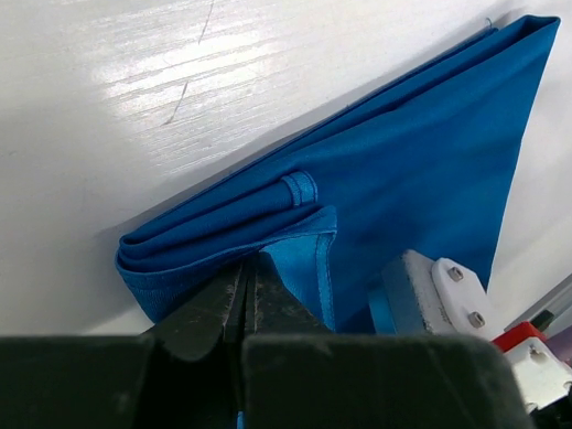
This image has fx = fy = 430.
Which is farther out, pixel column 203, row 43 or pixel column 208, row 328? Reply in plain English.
For pixel column 203, row 43 versus pixel column 208, row 328, the deeper object is pixel column 203, row 43.

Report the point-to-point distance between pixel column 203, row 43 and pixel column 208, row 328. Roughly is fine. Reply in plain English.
Taking depth into account, pixel column 203, row 43 and pixel column 208, row 328 are 68 millimeters apart.

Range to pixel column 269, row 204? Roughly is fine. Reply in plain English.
In this image, the depth of pixel column 269, row 204 is roughly 132 millimeters.

